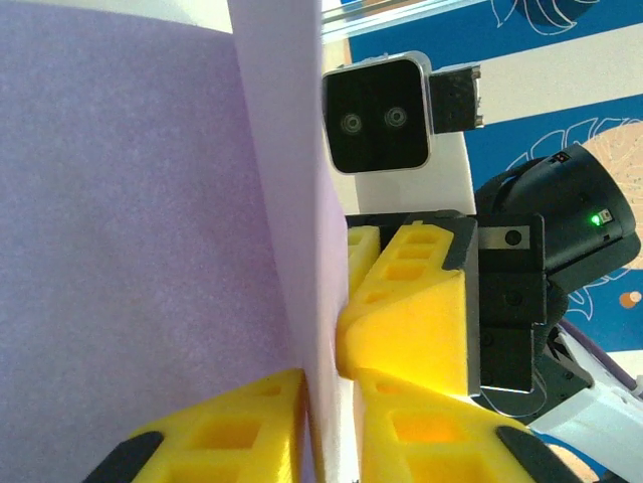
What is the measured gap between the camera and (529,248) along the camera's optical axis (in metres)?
0.150

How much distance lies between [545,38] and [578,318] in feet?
1.515

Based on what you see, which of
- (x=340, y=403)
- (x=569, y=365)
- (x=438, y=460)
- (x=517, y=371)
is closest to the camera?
(x=438, y=460)

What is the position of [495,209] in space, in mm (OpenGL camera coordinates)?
(95, 17, -215)

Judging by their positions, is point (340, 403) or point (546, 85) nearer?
point (340, 403)

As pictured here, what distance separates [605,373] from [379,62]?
27.0 cm

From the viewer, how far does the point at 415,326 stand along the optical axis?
0.096m

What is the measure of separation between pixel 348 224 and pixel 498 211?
0.098 m

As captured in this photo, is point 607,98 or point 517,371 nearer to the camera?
point 517,371

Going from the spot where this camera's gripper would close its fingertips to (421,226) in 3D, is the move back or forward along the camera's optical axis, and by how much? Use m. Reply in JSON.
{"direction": "forward", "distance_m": 0.043}

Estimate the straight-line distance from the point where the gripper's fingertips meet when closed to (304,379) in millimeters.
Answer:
11

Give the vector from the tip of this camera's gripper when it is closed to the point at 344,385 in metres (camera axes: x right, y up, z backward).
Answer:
(0.004, 0.000, -0.002)

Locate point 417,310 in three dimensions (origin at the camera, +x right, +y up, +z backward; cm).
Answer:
(2.3, -1.7, -9.6)

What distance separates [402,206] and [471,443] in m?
0.130

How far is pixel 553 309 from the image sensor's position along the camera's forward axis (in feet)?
0.742

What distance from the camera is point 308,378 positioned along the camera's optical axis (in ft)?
0.283

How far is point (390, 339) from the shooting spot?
94 millimetres

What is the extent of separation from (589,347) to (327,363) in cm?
30.5

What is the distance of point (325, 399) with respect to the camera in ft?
0.276

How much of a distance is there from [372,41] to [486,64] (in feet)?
0.674

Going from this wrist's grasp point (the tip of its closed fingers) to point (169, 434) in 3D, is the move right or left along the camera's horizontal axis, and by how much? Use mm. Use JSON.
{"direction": "left", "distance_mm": 26}

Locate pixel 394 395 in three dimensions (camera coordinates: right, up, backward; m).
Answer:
(0.014, -0.030, -0.075)

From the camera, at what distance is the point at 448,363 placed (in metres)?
0.100

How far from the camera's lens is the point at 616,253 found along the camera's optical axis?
0.211m

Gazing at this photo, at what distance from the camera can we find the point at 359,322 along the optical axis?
0.300ft

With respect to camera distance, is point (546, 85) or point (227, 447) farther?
point (546, 85)

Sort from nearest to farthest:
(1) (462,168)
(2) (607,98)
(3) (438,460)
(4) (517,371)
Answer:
1. (3) (438,460)
2. (4) (517,371)
3. (1) (462,168)
4. (2) (607,98)
